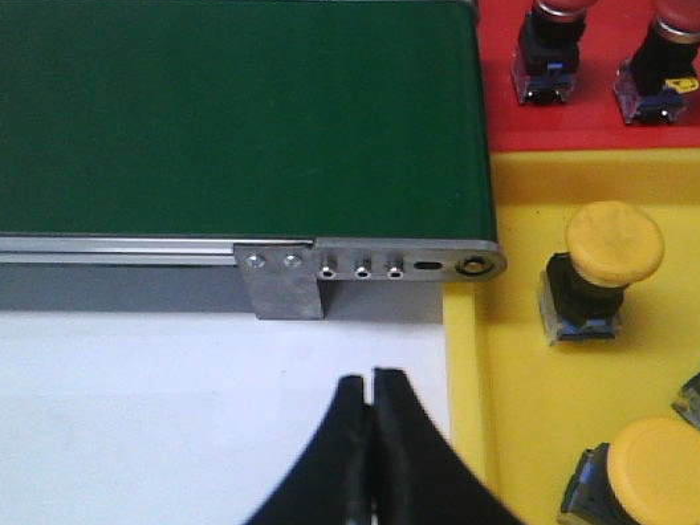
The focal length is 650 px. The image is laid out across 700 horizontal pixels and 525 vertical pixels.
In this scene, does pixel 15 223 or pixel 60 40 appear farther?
pixel 60 40

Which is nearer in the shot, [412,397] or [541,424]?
[412,397]

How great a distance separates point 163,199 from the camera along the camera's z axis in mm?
282

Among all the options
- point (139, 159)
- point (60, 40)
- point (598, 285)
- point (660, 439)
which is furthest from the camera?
point (60, 40)

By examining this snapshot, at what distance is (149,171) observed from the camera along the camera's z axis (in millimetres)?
290

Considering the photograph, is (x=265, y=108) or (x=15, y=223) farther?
(x=265, y=108)

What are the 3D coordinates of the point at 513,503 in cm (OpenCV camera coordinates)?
(7.0, 10.3, 28.3)

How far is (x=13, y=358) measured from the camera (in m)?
0.33

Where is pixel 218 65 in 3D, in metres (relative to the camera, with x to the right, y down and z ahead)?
(-0.065, -0.097, 0.322)

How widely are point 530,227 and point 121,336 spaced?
220 mm

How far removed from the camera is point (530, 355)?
0.31m

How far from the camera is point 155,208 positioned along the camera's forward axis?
0.917 ft

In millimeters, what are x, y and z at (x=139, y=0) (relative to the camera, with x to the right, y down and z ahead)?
(-111, -138, 346)

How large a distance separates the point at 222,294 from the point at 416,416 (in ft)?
0.84

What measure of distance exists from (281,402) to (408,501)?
24.2 cm

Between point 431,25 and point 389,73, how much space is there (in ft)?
0.13

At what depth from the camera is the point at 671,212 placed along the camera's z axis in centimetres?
35.3

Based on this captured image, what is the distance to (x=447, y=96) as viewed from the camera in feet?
1.01

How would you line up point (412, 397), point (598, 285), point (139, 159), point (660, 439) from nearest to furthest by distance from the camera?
point (412, 397) → point (660, 439) → point (598, 285) → point (139, 159)

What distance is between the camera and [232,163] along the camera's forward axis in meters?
0.29

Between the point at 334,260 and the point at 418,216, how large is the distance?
0.131 feet

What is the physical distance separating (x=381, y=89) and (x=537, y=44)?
111mm

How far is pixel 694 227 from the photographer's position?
0.35 m
